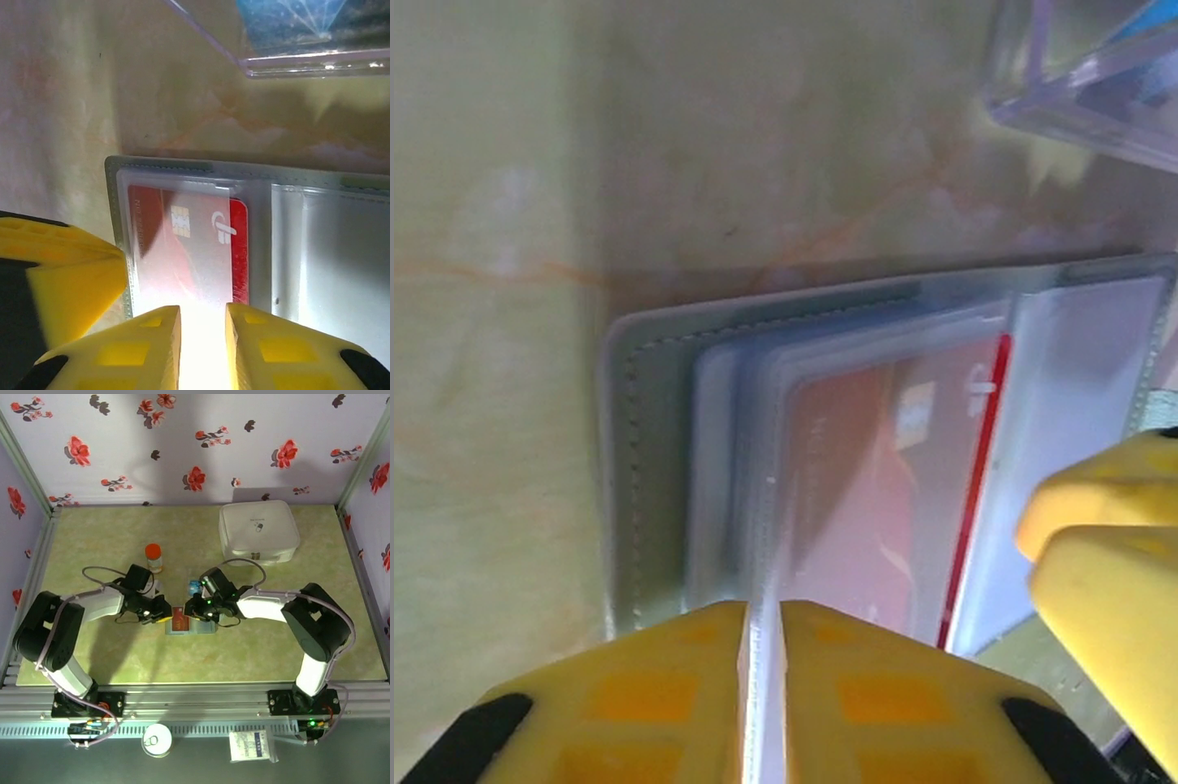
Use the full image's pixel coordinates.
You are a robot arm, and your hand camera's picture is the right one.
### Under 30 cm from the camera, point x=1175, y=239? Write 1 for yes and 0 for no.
1

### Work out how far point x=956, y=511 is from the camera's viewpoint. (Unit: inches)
I'd estimate 5 in.

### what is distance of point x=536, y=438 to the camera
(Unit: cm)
Maybe 8 cm.

